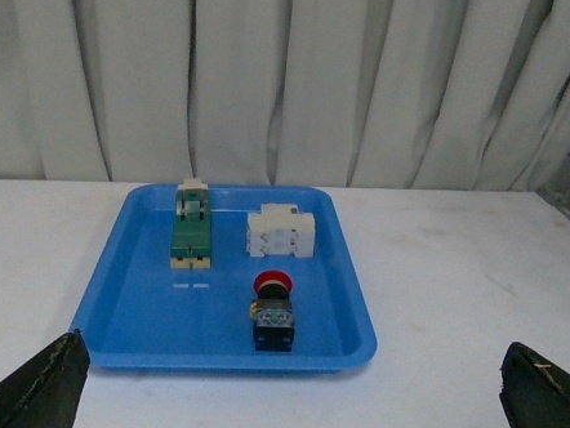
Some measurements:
Tell me how far into the scene the surface at column 9, row 340 sits, measured from the camera. Measure in millimeters.
=> 445 millimetres.
From this vantage point, how far off is the surface at column 369, row 58 in millimeters?
=> 659 millimetres.
Range to the surface at column 205, row 161 in millimeters?
=> 718 millimetres.
How far into the scene is the surface at column 533, row 252, counting from the camera in millimeters?
=> 638 millimetres.
What depth does the camera see the surface at column 484, row 337 at in millimeters?
=> 499 millimetres.
is the surface at column 559, row 117 closer than 500 millimetres to the camera
=> No.
Please report the distance between the lens and the surface at column 14, row 261. Measure in millimeters.
=> 551 millimetres.
Now find how far the surface at column 369, row 58 is from the surface at column 9, row 340. Measure in millimeters.
=> 517 millimetres.
